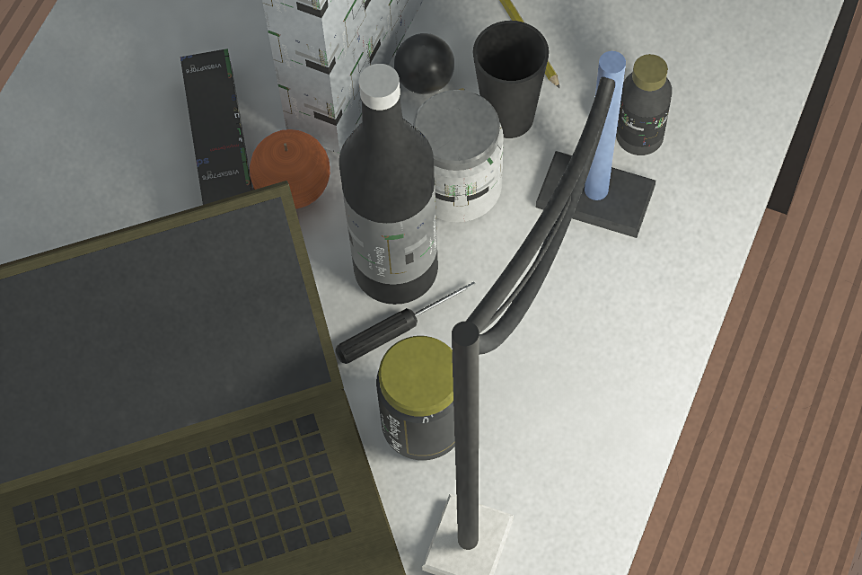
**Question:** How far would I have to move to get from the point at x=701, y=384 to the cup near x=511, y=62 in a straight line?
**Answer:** 0.73 metres

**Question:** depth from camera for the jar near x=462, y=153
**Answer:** 1.47 metres

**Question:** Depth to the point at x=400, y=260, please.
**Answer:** 1.45 metres

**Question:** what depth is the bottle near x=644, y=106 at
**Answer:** 1.52 metres

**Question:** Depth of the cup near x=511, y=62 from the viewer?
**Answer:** 1.58 metres

